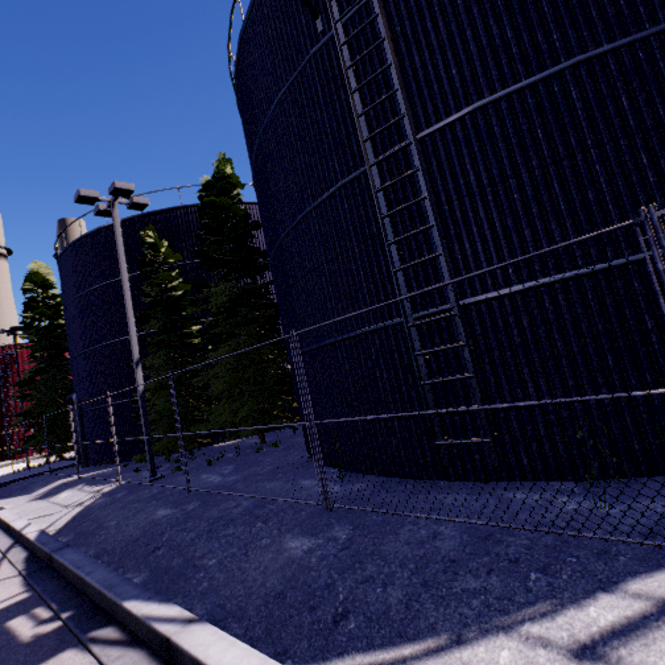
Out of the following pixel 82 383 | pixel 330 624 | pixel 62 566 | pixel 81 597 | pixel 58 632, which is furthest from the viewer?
pixel 82 383

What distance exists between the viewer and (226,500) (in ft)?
30.7

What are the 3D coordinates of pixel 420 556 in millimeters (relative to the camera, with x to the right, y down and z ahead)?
(1024, 2640, 5213)

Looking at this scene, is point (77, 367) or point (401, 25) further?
point (77, 367)

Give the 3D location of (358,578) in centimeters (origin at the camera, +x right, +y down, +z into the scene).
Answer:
(28, 281, 501)

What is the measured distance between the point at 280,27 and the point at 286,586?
11434 millimetres

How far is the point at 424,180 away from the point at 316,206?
3.10 meters

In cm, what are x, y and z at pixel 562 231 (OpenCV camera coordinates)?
(345, -154, 648)

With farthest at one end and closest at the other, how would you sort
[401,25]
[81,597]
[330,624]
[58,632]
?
1. [401,25]
2. [81,597]
3. [58,632]
4. [330,624]

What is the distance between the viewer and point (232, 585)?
590cm

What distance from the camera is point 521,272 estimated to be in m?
6.73

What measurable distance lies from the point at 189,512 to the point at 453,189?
8.29m

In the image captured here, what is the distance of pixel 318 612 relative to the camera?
4694 millimetres

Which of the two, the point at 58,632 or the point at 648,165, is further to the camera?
the point at 648,165

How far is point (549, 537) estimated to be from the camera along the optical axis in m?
4.95

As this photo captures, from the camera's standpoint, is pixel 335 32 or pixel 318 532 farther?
pixel 335 32

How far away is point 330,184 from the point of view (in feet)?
29.6

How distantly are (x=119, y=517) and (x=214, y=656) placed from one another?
314 inches

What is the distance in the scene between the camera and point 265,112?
36.0 feet

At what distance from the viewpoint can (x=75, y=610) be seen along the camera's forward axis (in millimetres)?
5508

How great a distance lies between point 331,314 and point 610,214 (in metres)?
5.36

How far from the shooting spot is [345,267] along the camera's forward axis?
8.97 m

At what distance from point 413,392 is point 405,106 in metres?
5.11
